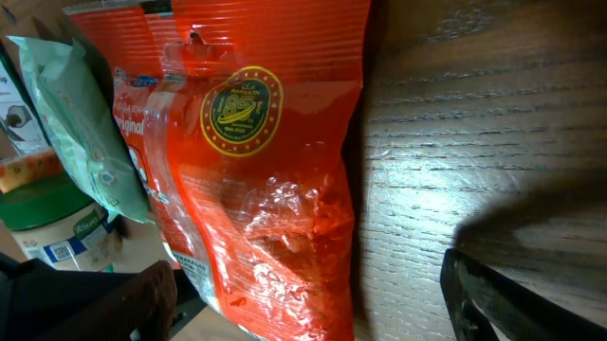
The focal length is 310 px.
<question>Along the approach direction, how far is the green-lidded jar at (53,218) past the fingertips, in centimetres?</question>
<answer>13.1 cm in the pointing direction.</answer>
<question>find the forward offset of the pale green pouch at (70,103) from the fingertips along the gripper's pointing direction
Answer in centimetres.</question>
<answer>10.7 cm along the approach axis.</answer>
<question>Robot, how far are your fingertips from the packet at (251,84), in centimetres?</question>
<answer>The fingertips are 6.3 cm from the packet at (251,84).</answer>
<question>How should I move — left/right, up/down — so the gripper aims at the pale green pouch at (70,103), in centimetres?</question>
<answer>Move the gripper 13.6 cm left and 3.2 cm up.</answer>
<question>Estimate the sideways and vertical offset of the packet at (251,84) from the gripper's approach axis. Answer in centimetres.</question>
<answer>Aligning the claw with the packet at (251,84) in gripper coordinates takes 1.5 cm left and 5.5 cm up.</answer>
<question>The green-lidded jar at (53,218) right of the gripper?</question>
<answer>No.</answer>
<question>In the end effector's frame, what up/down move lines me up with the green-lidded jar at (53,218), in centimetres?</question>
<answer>The up/down offset of the green-lidded jar at (53,218) from the tool axis, in the gripper's own frame, is 6.5 cm down.</answer>
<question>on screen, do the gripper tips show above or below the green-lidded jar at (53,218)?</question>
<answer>The gripper tips appear below the green-lidded jar at (53,218) in the 2D image.</answer>
